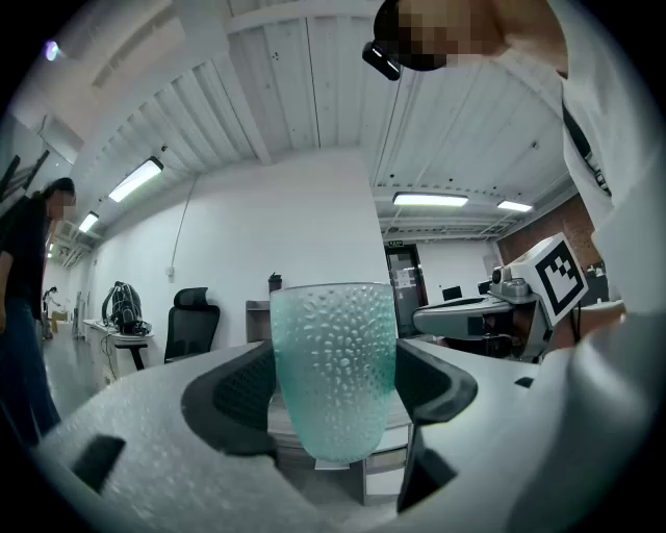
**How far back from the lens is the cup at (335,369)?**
6.9 centimeters

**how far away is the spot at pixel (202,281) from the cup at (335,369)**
148.6 centimeters

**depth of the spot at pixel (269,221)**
119.6 centimeters

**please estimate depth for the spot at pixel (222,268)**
110.1 centimeters

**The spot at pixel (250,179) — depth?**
132.8 centimeters

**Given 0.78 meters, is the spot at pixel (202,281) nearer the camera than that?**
Nope

